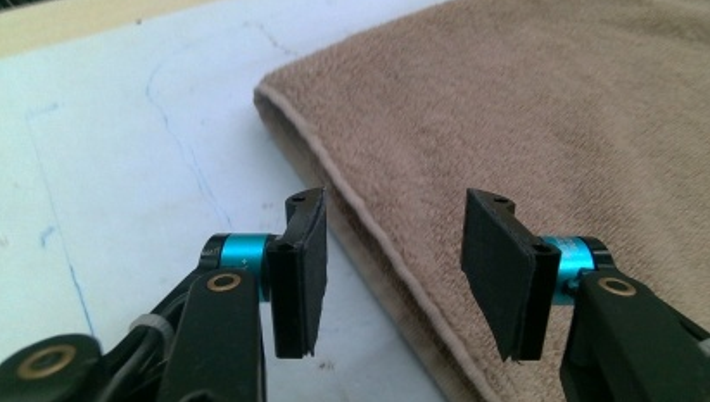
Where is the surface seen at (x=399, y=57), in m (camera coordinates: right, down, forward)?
(0.023, -0.073, 0.190)

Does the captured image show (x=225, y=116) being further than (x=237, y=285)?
Yes

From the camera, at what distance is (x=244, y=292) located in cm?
6.6

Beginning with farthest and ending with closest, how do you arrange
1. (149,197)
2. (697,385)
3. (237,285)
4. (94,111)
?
(94,111)
(149,197)
(237,285)
(697,385)

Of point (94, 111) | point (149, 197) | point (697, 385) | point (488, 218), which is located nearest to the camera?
point (697, 385)

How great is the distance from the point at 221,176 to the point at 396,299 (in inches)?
3.48

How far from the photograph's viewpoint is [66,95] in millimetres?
179

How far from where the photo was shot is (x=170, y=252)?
5.55 inches

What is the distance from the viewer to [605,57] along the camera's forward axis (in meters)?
0.210

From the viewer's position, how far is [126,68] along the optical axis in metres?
0.191

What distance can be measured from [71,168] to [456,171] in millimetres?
164

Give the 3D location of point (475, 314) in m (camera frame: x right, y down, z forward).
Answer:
(0.044, 0.041, 0.135)

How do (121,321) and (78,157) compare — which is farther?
(78,157)

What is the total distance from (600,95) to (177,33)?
0.757 feet

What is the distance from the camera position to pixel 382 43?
190 millimetres

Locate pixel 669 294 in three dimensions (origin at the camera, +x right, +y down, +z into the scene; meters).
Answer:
(0.123, 0.036, 0.143)

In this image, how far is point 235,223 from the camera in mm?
149

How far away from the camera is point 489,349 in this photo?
12.9 centimetres

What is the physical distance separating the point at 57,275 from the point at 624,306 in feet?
0.552

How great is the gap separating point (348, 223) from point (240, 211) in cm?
4.4

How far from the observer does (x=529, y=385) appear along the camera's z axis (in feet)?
0.407

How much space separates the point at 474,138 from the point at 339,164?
6.5 centimetres

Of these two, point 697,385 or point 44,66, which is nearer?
point 697,385
